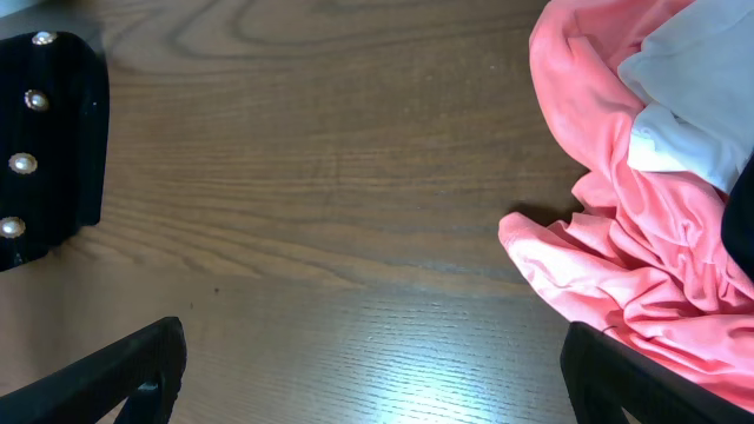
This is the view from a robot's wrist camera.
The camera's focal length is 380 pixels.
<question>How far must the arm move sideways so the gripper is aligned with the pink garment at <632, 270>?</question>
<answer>right 14.7 centimeters</answer>
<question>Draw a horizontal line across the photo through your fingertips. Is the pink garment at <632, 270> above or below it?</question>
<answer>above</answer>
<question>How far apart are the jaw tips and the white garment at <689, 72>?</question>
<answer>approximately 21.8 centimeters</answer>
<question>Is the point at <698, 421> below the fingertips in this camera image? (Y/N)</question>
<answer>Y</answer>
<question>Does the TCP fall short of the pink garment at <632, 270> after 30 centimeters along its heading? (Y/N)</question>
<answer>N</answer>
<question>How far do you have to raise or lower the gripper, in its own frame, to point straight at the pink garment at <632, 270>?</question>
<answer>down 5.0 centimeters</answer>
